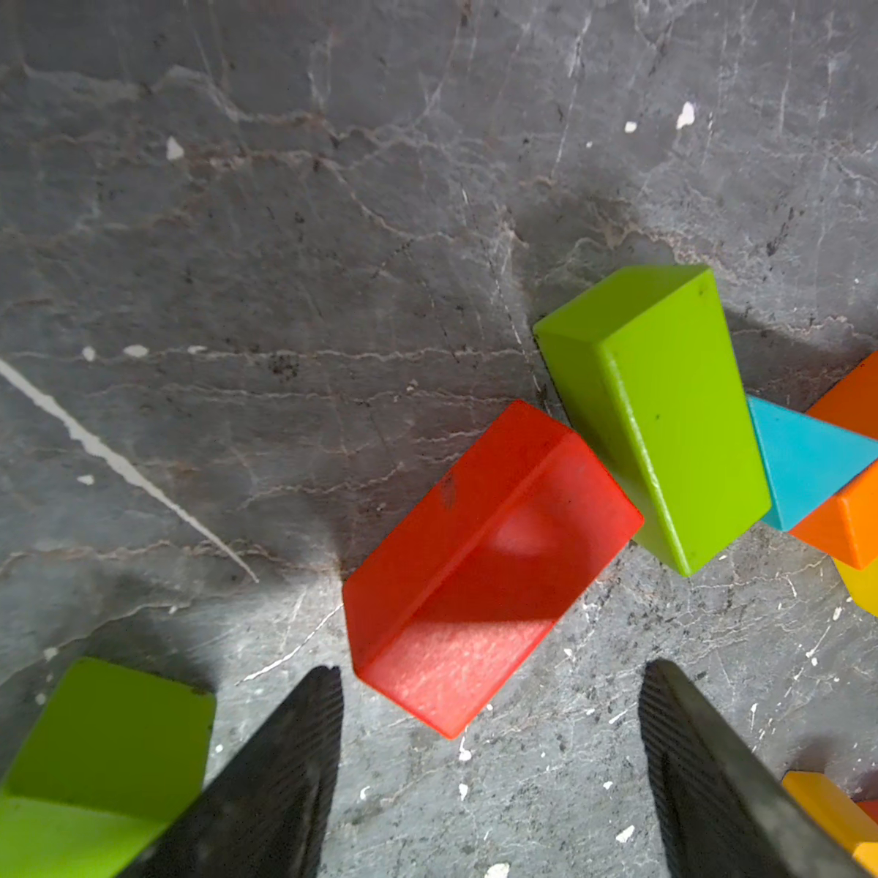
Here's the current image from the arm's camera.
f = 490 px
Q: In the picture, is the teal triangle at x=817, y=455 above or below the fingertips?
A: above
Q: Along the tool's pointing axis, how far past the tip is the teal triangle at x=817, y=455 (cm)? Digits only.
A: 4.2
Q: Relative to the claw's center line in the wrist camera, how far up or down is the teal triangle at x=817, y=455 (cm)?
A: up 2.7
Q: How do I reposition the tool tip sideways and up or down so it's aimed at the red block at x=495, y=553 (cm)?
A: right 0.1; up 2.6
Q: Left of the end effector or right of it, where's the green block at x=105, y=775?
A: left
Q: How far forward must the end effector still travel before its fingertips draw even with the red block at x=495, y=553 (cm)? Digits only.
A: 1.1
